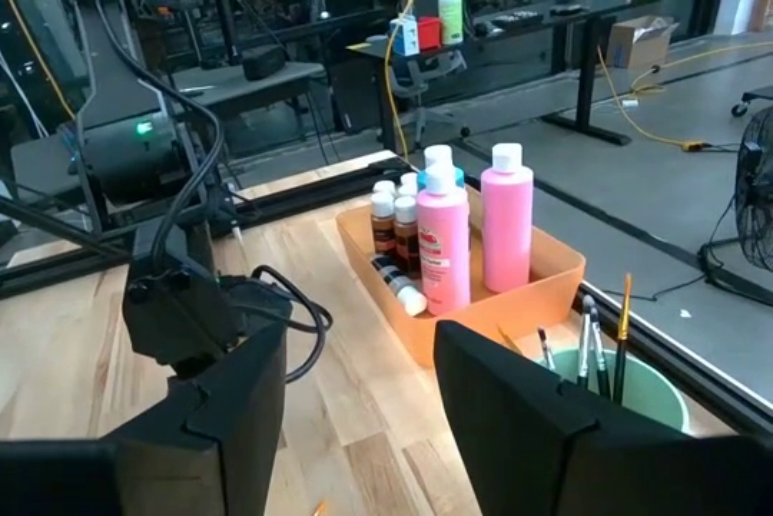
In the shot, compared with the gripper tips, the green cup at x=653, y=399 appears lower.
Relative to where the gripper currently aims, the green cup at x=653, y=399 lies 18.2 centimeters right and 11.7 centimeters down.
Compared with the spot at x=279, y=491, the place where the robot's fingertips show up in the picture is higher.
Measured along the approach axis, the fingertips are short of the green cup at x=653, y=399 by 12.8 centimeters.
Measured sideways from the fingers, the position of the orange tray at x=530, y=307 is 18.3 centimeters right.
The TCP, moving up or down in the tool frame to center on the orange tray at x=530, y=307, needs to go 14.2 centimeters down.
